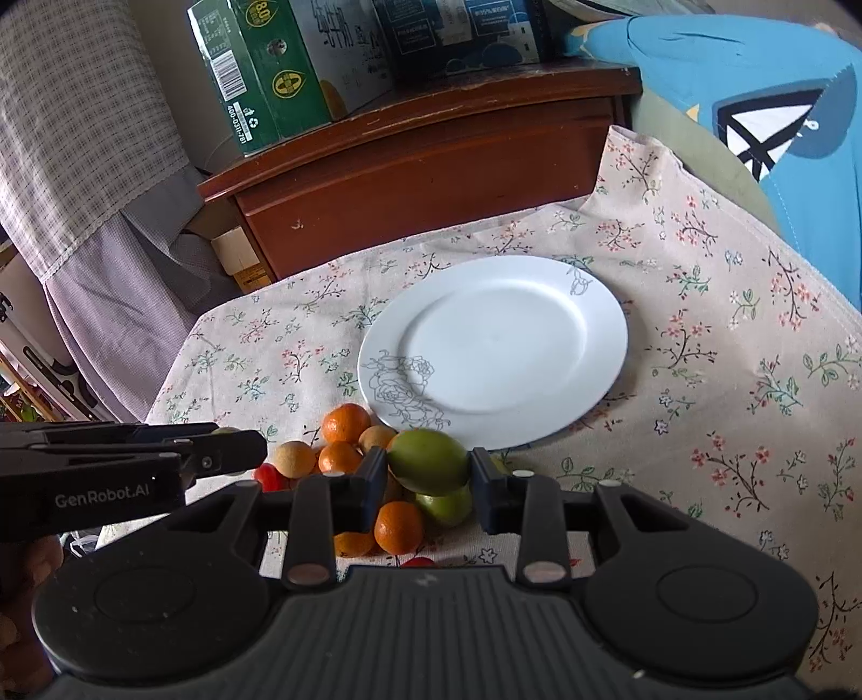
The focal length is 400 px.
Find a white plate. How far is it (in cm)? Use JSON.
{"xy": [495, 353], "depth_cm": 29.7}
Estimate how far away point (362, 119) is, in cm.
33.5
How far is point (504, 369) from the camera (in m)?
0.283
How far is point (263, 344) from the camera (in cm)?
41.0
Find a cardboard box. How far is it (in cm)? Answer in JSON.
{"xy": [432, 37], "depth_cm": 45.9}
